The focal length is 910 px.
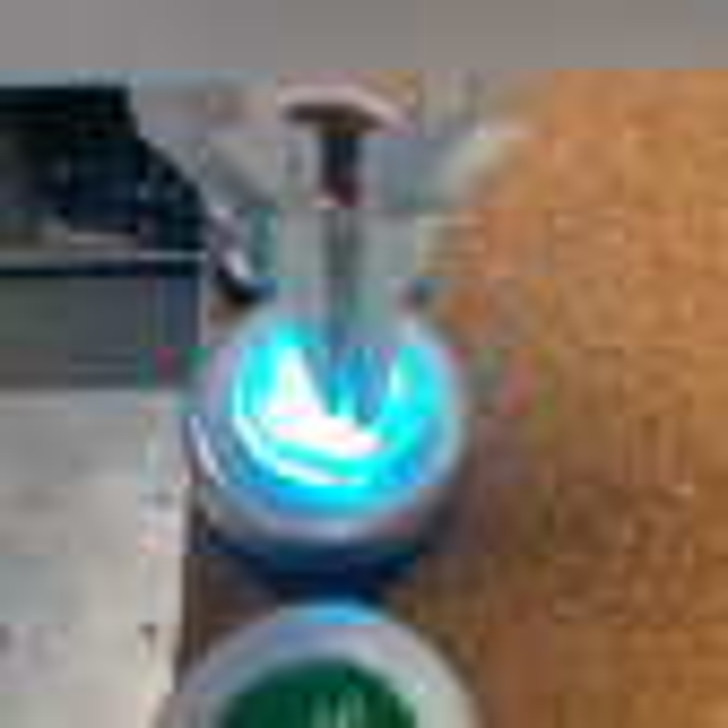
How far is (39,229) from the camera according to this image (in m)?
1.859

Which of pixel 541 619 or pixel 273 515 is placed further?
pixel 541 619

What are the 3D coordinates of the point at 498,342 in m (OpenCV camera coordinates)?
(0.037, -0.007, 0.265)

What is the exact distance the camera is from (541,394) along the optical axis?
0.840ft

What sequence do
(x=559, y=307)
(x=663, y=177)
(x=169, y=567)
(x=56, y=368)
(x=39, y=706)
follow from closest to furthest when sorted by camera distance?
(x=559, y=307) → (x=663, y=177) → (x=39, y=706) → (x=169, y=567) → (x=56, y=368)

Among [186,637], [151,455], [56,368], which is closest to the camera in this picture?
[186,637]

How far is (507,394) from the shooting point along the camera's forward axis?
0.839 ft

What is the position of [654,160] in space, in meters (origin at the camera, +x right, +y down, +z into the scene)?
(0.093, -0.068, 0.304)

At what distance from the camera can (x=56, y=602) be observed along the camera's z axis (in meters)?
0.646

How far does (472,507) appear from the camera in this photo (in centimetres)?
23.8

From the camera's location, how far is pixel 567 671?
21.6 cm

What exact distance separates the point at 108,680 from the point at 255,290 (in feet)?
1.490

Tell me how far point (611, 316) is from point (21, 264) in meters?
1.807

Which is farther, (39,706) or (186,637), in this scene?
(39,706)

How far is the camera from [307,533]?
0.654 feet

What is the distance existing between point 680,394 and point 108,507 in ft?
1.708

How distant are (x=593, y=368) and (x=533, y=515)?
0.050 m

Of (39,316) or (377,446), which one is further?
(39,316)

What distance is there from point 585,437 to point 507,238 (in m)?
0.072

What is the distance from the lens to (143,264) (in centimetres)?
186.9

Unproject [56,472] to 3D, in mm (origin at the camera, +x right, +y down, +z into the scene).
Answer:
(-241, 81, 698)

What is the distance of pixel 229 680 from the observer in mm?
180

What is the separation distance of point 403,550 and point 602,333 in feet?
0.317
